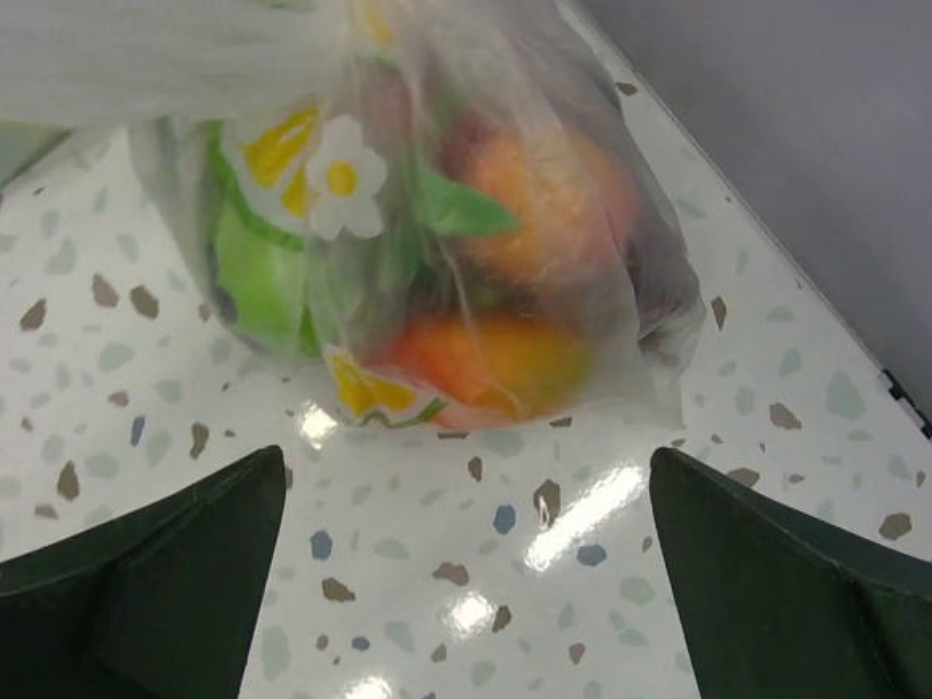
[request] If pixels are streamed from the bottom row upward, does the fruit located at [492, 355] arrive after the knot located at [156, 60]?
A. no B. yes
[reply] A
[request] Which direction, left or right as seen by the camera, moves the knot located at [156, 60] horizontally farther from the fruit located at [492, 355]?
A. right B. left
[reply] B
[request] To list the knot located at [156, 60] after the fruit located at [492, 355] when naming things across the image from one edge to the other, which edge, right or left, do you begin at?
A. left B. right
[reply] B
